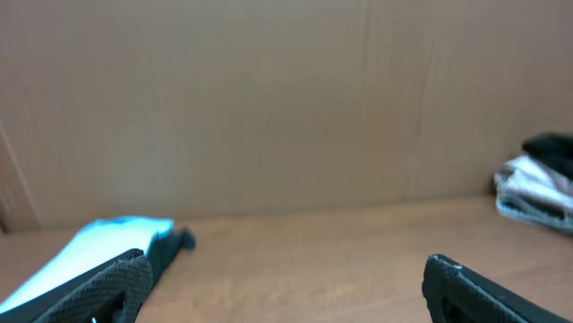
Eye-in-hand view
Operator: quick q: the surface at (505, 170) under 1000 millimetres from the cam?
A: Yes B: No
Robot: A
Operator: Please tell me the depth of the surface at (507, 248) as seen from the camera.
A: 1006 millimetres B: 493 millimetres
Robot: B
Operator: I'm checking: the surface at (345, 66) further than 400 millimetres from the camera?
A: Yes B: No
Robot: A
